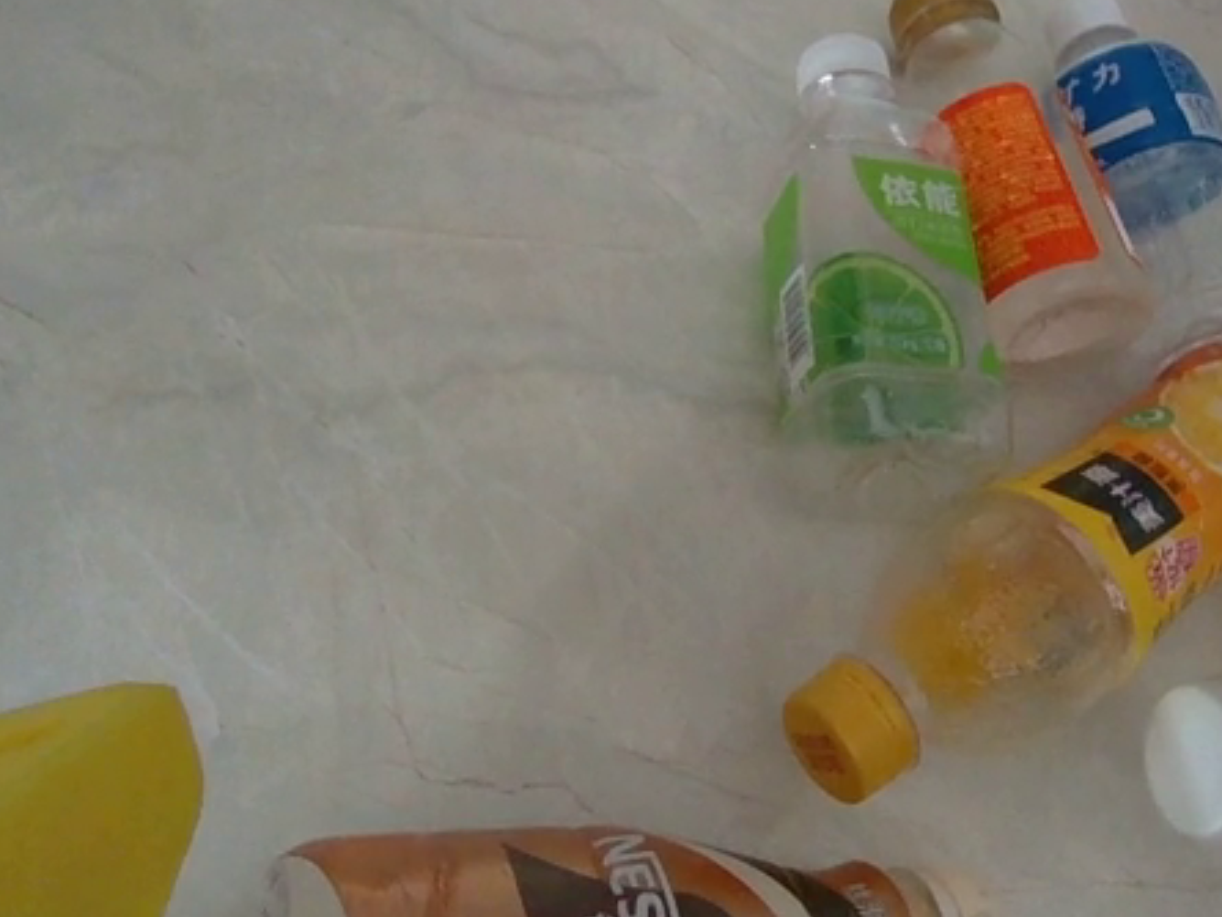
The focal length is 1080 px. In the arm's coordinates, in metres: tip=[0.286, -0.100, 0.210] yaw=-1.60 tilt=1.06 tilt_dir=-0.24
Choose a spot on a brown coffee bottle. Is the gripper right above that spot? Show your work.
Brown coffee bottle: pixel (608, 915)
Going straight down, the gripper lands at: (481, 889)
Gap right in the picture: about 0.024 m
Gap up in the picture: about -0.004 m
Picture right, in the arm's axes = (cos(yaw), sin(yaw)) = (cos(-1.60), sin(-1.60)) = (-0.029, -1.000)
Picture up, in the arm's axes = (-sin(yaw), cos(yaw)) = (1.000, -0.029)
Move = gap right * picture right + gap up * picture up = 0.024 * (-0.029, -1.000) + (-0.004) * (1.000, -0.029) = (-0.005, -0.024) m
Goal = tip + move = (0.286, -0.100) + (-0.005, -0.024) = (0.281, -0.124) m
Length of the move = sqrt((-0.005)^2 + (-0.024)^2) = 0.025 m
Lined up (within 0.02 m)? 0.025 >= 0.02, so no
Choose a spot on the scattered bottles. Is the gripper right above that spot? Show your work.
Scattered bottles: pixel (1086, 550)
Going straight down, the gripper lands at: (481, 889)
Gap right in the picture: about 0.143 m
Gap up in the picture: about 0.079 m
Picture right, in the arm's axes = (cos(yaw), sin(yaw)) = (cos(-1.60), sin(-1.60)) = (-0.029, -1.000)
Picture up, in the arm's axes = (-sin(yaw), cos(yaw)) = (1.000, -0.029)
Move = gap right * picture right + gap up * picture up = 0.143 * (-0.029, -1.000) + 0.079 * (1.000, -0.029) = (0.075, -0.145) m
Goal = tip + move = (0.286, -0.100) + (0.075, -0.145) = (0.361, -0.245) m
Length of the move = sqrt(0.075^2 + (-0.145)^2) = 0.163 m
Lined up (within 0.02 m)? 0.163 >= 0.02, so no
